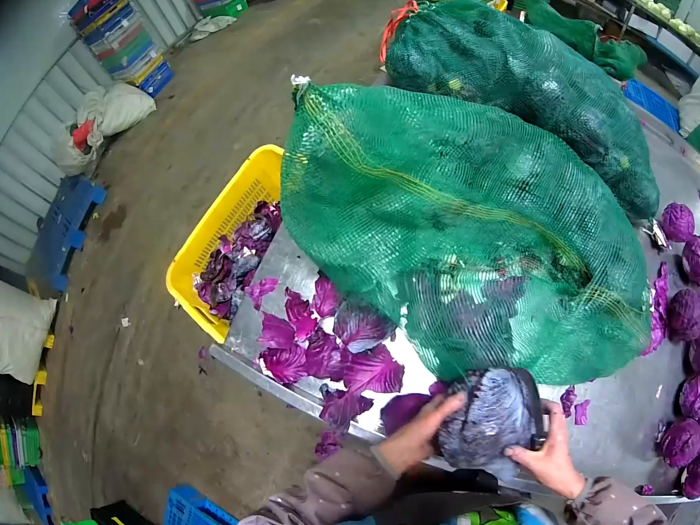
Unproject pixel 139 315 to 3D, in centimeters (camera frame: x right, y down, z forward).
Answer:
(-132.7, 30.7, 154.1)

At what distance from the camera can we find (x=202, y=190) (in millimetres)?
1685

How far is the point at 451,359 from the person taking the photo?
41.8 cm

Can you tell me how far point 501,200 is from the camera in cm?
45.1

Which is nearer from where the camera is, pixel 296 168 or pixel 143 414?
pixel 296 168

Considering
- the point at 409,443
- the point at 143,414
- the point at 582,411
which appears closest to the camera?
the point at 409,443

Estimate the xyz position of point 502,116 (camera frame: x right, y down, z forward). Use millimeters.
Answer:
(253, -254, 428)

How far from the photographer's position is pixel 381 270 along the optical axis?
0.432 m

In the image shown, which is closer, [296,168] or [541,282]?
[296,168]

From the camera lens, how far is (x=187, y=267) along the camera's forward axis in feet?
2.987

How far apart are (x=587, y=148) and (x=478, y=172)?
0.840 ft

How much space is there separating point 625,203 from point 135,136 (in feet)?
10.494

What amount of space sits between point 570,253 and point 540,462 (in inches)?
13.43

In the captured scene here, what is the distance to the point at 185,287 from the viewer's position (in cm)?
91.1

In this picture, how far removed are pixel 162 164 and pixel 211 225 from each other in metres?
1.495

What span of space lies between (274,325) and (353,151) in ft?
1.020

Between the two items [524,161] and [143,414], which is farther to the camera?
[143,414]

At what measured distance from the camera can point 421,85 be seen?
1.901 feet

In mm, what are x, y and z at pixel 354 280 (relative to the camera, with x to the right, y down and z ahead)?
(7, 26, 444)

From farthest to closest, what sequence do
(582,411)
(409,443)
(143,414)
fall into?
(143,414) → (582,411) → (409,443)

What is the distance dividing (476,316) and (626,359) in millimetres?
315

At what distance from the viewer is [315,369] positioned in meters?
0.479

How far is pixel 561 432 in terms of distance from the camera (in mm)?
262
